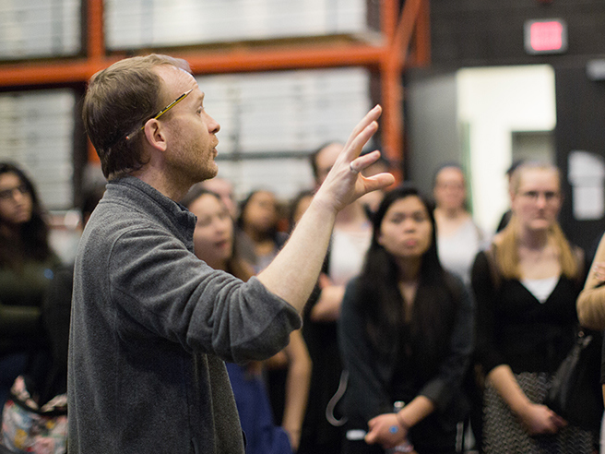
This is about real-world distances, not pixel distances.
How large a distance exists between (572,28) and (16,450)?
6402 millimetres

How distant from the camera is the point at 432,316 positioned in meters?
2.95

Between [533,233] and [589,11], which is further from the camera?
[589,11]

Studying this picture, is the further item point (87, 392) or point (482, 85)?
point (482, 85)

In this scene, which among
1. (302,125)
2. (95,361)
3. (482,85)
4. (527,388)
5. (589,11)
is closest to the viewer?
(95,361)

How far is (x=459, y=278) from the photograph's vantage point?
10.1 feet

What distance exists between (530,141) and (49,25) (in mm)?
6126

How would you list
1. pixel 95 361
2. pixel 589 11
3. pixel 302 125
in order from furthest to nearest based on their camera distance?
pixel 589 11, pixel 302 125, pixel 95 361

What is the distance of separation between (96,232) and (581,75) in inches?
207

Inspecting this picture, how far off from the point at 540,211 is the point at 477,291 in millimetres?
473

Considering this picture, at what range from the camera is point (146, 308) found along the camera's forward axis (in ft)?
4.41

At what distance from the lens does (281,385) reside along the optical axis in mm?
3510

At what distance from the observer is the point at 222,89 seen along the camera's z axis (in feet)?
18.7

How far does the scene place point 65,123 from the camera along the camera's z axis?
587 centimetres

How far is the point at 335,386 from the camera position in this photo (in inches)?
136

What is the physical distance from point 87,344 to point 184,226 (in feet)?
1.05

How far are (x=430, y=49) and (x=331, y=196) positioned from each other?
256 inches

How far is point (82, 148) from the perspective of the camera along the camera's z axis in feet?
19.4

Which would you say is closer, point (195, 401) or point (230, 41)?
point (195, 401)

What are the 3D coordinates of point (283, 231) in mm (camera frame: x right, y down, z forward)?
(-141, 31, 5416)

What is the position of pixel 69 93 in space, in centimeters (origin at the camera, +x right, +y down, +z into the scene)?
(-186, -106, 583)

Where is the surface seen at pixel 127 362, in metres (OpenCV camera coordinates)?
(-0.34, 0.27, 1.43)

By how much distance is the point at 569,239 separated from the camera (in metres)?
5.75
